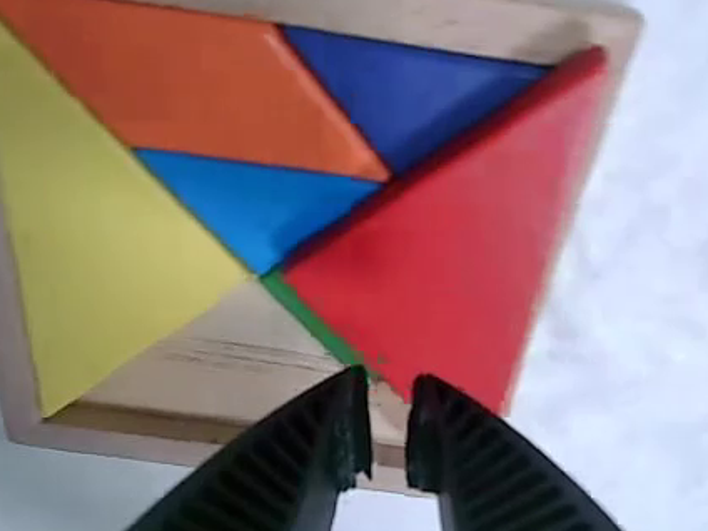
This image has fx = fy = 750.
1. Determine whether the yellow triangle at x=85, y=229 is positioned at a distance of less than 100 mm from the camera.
no
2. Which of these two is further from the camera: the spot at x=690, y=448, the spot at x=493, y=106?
the spot at x=690, y=448
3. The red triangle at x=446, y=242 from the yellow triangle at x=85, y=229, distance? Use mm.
72 mm
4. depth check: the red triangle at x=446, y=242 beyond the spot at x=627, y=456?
no
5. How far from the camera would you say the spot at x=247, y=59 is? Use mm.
136 mm
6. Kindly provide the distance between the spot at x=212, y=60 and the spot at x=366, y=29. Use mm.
27 mm
